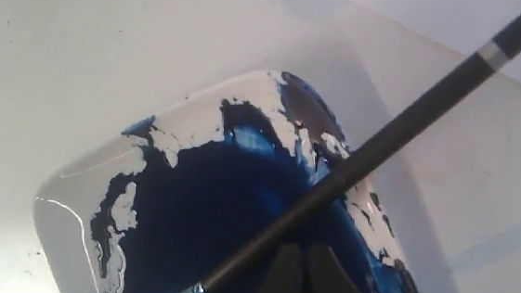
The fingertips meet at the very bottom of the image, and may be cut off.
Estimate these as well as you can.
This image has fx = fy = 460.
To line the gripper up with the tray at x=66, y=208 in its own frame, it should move 152 millimetres to the left and 64 millimetres down.
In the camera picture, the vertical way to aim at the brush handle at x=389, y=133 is up.
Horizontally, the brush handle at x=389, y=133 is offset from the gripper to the right.
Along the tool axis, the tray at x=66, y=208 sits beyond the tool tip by 177 millimetres.
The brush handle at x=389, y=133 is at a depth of 180 millimetres.
